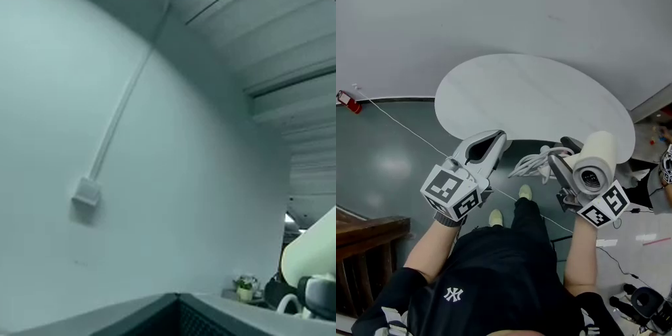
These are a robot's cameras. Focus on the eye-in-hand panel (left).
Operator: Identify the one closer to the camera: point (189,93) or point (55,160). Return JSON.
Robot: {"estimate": "point (55,160)"}
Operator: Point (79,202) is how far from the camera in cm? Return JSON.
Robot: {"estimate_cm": 66.0}
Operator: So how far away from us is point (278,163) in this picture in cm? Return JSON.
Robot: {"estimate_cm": 175.3}
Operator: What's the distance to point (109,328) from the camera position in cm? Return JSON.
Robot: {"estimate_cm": 6.2}
